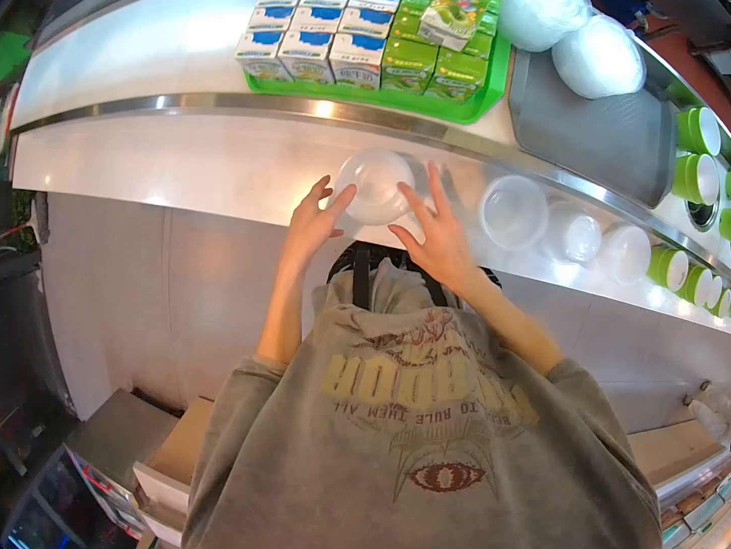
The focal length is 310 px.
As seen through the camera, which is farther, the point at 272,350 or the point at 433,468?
the point at 272,350

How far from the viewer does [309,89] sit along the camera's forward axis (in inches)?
16.15

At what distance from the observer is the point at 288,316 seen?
39.6 centimetres

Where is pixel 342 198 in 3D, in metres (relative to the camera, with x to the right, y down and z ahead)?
(-0.033, -0.102, 0.415)

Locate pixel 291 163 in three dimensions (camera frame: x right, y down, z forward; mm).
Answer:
(-144, -211, 557)

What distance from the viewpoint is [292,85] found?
1.342 feet

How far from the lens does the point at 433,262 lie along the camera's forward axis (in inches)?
16.28

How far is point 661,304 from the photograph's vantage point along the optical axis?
61.8 centimetres

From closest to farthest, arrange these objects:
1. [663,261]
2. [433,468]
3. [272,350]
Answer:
[433,468]
[272,350]
[663,261]

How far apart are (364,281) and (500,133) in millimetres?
324

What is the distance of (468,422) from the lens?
0.784 ft

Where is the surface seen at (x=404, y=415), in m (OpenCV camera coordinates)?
(0.035, 0.133, 0.273)

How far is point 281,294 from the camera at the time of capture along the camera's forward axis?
0.389 metres

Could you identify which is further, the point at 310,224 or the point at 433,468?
the point at 310,224

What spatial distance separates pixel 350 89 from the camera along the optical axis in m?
0.405

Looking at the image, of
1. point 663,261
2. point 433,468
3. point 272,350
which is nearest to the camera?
point 433,468

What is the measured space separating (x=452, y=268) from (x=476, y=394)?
0.605 ft

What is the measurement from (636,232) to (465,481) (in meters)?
0.669

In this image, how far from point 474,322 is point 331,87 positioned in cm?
41.6

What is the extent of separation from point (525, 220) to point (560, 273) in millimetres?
183

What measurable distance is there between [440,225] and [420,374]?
19.4 centimetres

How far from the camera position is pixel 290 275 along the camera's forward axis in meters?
0.390
